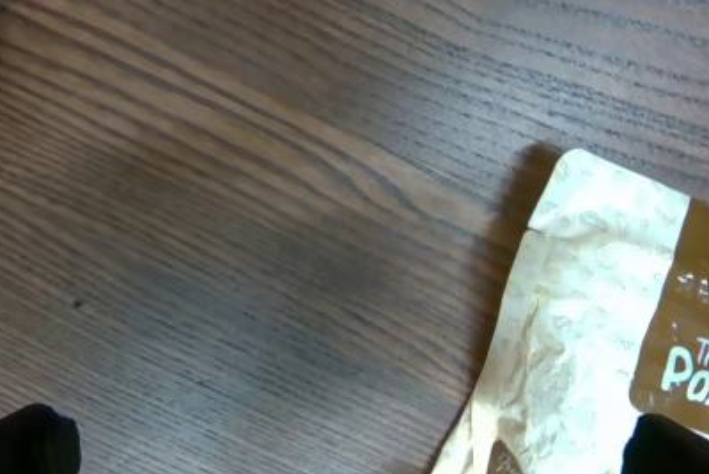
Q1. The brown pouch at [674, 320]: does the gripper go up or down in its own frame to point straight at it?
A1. Down.

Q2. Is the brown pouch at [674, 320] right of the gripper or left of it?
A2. Right.

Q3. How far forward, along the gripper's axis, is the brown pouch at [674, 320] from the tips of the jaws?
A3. 2.9 inches.

